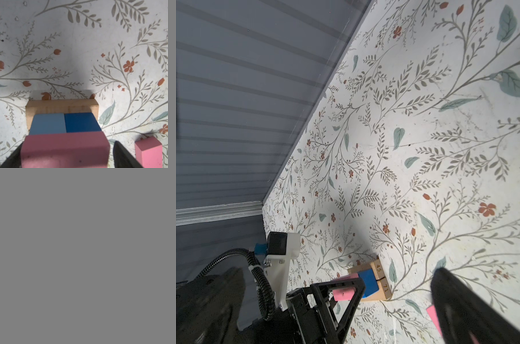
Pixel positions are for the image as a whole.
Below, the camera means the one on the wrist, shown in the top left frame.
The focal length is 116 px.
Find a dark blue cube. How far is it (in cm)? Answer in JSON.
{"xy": [81, 122], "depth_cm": 10.7}
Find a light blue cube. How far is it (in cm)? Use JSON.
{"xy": [48, 123], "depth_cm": 10.3}
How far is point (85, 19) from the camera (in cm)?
11.1
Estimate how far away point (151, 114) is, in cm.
15.1
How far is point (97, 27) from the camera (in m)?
0.114
